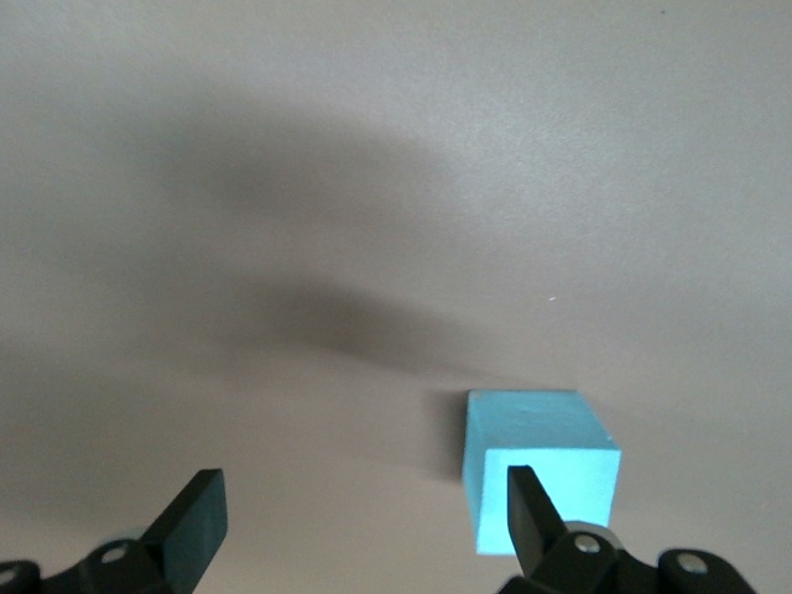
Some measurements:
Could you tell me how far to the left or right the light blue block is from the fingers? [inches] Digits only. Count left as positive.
-3.2

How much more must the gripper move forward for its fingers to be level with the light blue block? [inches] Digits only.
2.3

